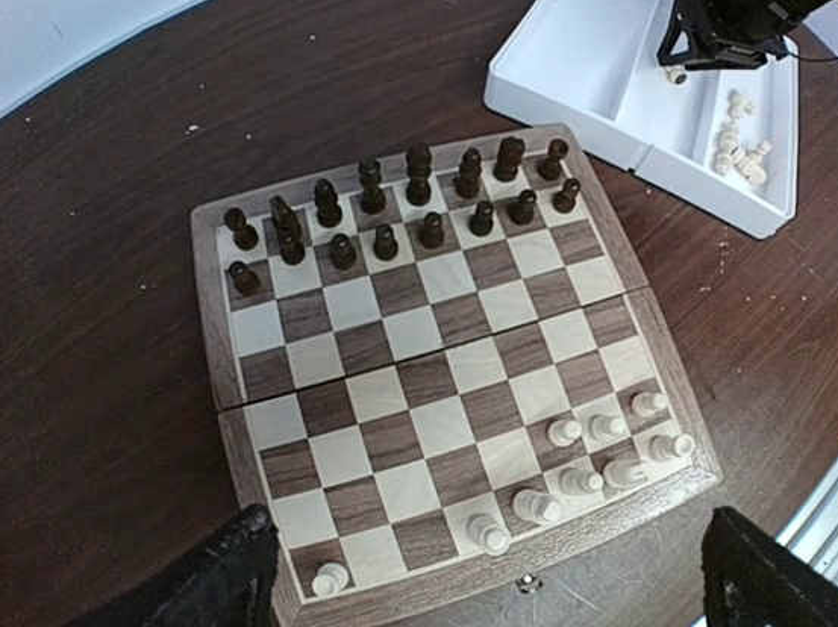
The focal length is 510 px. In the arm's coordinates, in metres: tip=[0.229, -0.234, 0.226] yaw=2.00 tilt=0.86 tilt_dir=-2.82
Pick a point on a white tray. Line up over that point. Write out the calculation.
White tray: pixel (741, 152)
Where the gripper would land: (448, 512)
Offset right in the image ≈ 0.248 m
Offset up in the image ≈ 0.286 m
Image right, in the arm's axes = (cos(yaw), sin(yaw)) = (cos(2.00), sin(2.00)) = (-0.416, 0.909)
Image up, in the arm's axes = (-sin(yaw), cos(yaw)) = (-0.909, -0.416)
Move = offset right * image right + offset up * image up = 0.248 * (-0.416, 0.909) + 0.286 * (-0.909, -0.416) = (-0.363, 0.106) m
Target = tip + move = (0.229, -0.234) + (-0.363, 0.106) = (-0.134, -0.128) m
Length of the move = sqrt((-0.363)^2 + 0.106^2) = 0.378 m
Lined up already (within 0.02 m)? 0.378 >= 0.02, so no
